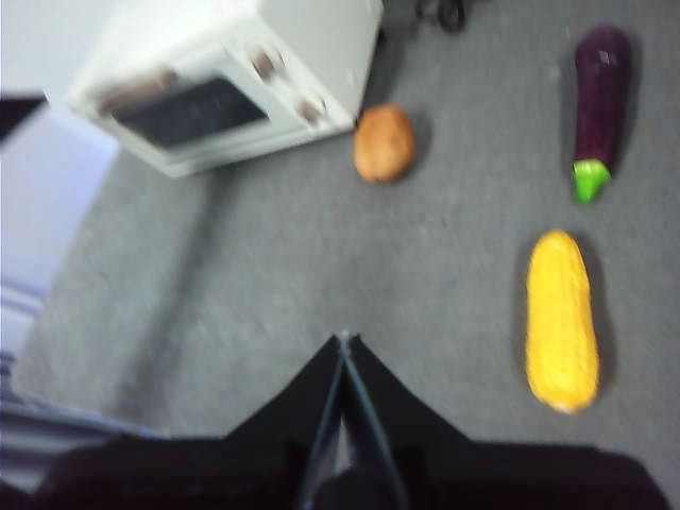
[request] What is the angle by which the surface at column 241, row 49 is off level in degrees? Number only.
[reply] 87
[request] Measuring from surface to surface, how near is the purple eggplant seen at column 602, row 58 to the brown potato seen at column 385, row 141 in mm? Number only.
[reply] 152
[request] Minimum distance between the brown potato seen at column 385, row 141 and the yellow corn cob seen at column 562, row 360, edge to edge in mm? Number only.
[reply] 168
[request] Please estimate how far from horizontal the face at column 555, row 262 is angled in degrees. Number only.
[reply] 15
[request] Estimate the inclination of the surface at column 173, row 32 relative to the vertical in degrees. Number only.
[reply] 88
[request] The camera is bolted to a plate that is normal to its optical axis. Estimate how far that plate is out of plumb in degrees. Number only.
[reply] 47
